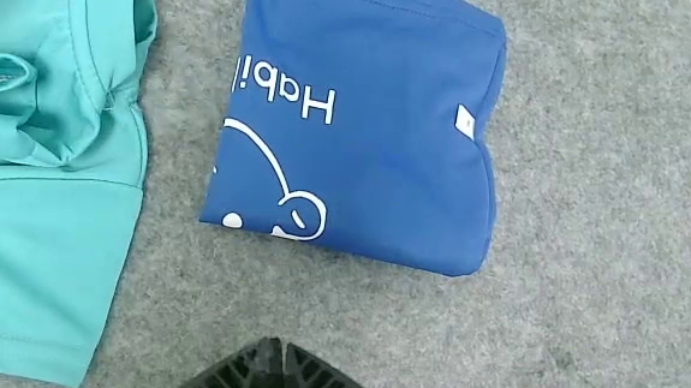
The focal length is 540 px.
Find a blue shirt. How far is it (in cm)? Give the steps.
Position in the image: (365, 134)
Edge pixels: (232, 84), (484, 138)
Apparent size = sqrt((484 - 232)^2 + (138 - 84)^2) = 258 px
Real size ≈ 14.3 cm
Depth = focal length * real size / apparent size = 540 * 14.3 / 258 = 29.9 cm
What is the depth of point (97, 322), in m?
0.262
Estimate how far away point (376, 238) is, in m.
0.285
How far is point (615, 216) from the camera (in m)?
0.367
